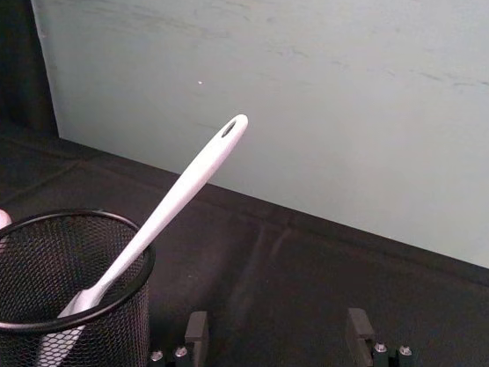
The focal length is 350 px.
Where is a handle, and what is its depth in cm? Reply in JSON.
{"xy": [220, 146], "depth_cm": 17.5}
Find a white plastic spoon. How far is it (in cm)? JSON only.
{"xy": [55, 346], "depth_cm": 15.6}
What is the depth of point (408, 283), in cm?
34.1
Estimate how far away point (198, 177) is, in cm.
17.7
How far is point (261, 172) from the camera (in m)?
0.78
